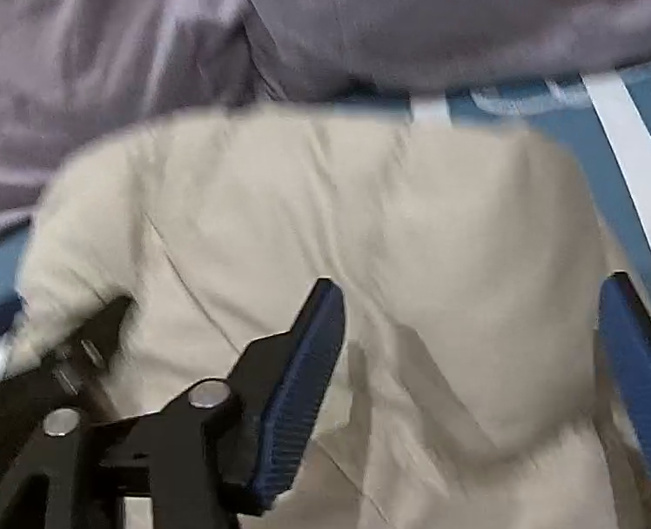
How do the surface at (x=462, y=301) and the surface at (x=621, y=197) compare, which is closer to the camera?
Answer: surface at (x=462, y=301)
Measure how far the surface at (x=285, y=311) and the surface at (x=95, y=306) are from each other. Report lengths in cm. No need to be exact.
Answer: 9
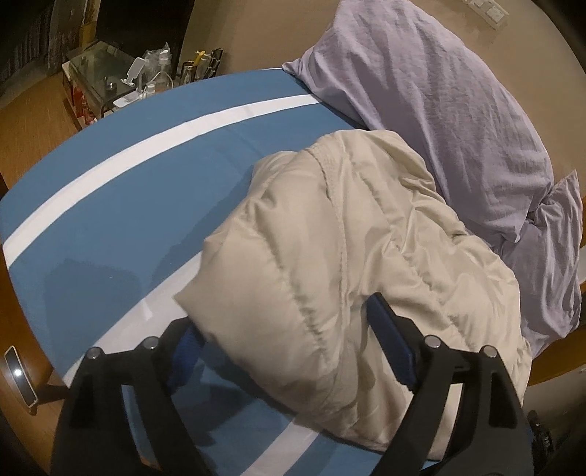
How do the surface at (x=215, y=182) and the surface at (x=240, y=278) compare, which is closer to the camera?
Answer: surface at (x=240, y=278)
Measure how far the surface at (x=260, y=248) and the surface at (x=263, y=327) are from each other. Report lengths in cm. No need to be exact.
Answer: 3
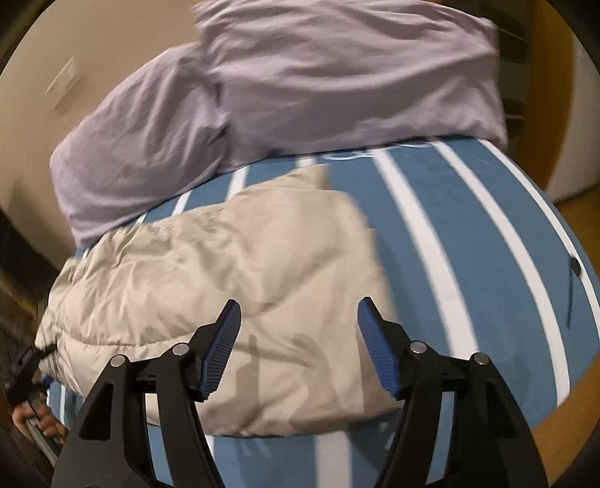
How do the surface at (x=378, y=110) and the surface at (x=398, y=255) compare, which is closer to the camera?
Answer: surface at (x=398, y=255)
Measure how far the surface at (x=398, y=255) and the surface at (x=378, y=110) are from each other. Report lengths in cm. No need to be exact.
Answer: 23
